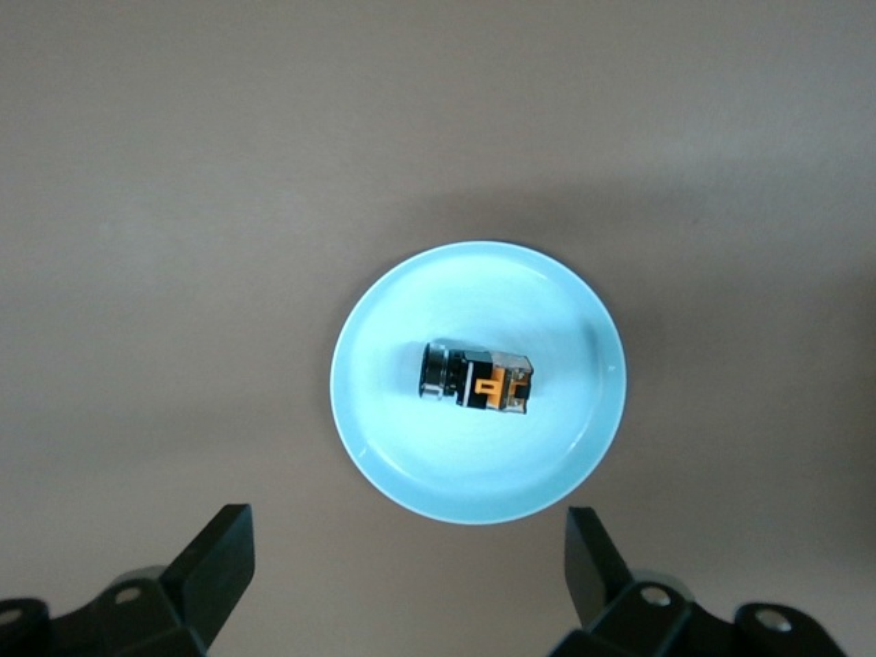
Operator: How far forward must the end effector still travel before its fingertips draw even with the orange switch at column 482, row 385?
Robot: 15.2 cm
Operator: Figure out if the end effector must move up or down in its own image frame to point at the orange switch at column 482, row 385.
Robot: up
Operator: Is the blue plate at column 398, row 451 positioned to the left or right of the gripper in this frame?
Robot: left
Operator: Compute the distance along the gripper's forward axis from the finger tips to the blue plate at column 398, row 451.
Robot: 19.0 cm
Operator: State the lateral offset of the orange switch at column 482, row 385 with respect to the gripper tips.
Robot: right 3.4 cm
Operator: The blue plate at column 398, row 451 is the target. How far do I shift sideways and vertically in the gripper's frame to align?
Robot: left 1.9 cm, down 3.3 cm
